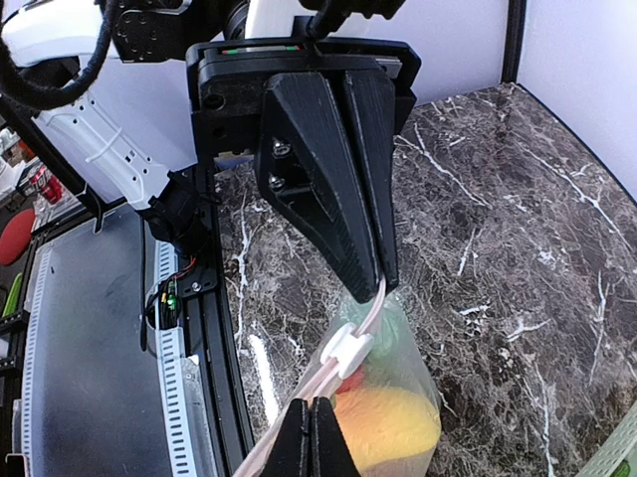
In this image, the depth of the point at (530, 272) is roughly 0.404 m.
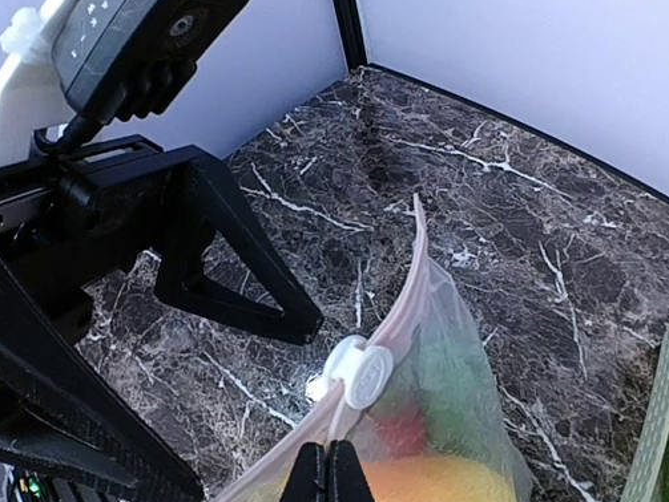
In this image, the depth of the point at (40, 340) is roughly 0.082 m.
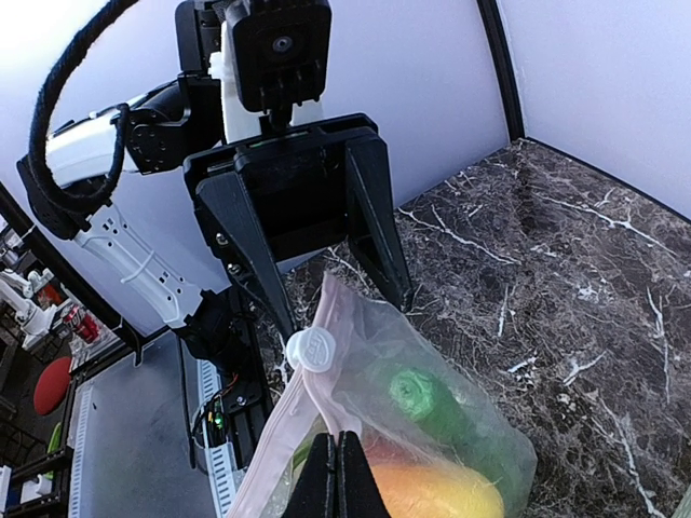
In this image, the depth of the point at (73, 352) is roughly 0.819 m.
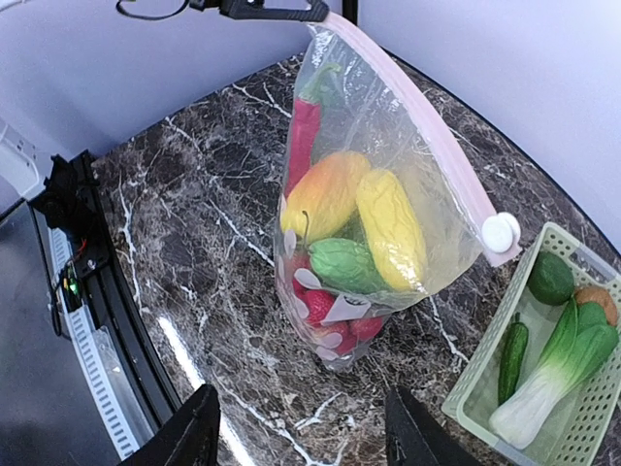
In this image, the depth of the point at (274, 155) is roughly 0.553 m.
